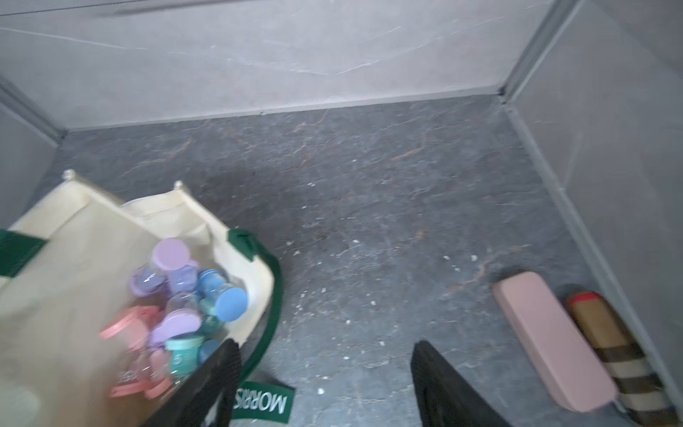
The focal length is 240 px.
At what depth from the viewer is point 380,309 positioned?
1.281ft

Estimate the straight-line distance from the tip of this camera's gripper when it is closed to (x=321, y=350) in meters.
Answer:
0.311

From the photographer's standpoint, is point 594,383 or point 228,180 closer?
point 594,383

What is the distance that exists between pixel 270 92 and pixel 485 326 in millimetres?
610

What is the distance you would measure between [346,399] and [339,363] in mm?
43

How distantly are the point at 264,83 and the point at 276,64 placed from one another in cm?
5.1

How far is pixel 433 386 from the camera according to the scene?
7.6 cm

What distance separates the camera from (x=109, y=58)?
0.504 meters

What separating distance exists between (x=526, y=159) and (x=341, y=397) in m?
0.563

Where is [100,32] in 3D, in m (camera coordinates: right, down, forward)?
(-0.446, -0.330, 0.465)

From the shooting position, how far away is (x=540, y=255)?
421 millimetres

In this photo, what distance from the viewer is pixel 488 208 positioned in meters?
0.461

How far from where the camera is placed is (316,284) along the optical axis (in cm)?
41.3

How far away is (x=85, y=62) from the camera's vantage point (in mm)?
507

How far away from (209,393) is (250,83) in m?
0.601

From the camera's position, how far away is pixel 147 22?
45.1 centimetres

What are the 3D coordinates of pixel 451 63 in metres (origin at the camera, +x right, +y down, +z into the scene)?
(0.268, -0.310, 0.529)

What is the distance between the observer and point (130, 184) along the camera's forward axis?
52.4 cm

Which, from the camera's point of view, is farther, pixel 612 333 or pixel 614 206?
pixel 614 206

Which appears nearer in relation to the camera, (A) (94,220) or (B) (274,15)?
(A) (94,220)

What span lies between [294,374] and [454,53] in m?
0.649

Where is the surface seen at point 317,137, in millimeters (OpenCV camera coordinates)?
(-31, -168, 563)

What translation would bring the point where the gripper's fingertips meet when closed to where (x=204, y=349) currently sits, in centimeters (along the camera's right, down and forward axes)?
(-16.3, 11.3, 21.4)

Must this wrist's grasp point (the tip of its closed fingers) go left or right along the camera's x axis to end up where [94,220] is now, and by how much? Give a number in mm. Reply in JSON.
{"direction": "left", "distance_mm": 251}

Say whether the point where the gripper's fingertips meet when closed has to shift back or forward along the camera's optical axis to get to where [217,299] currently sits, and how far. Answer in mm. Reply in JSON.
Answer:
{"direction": "forward", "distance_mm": 242}

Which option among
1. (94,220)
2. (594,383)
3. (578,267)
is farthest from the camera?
(578,267)

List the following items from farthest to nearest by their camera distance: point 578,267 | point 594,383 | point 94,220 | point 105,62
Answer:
point 105,62 > point 578,267 > point 594,383 > point 94,220
